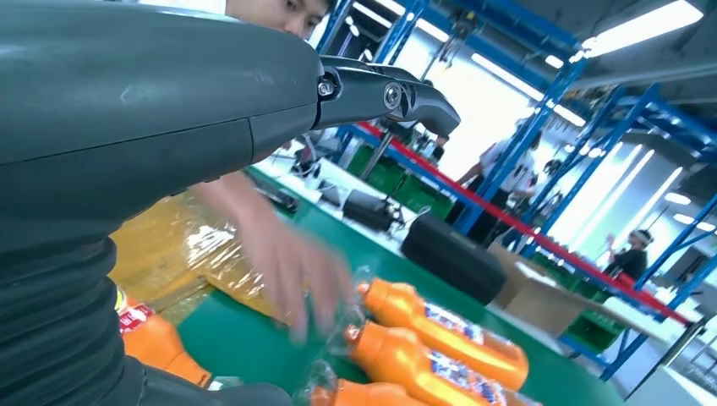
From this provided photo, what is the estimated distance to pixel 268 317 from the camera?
1.494 feet
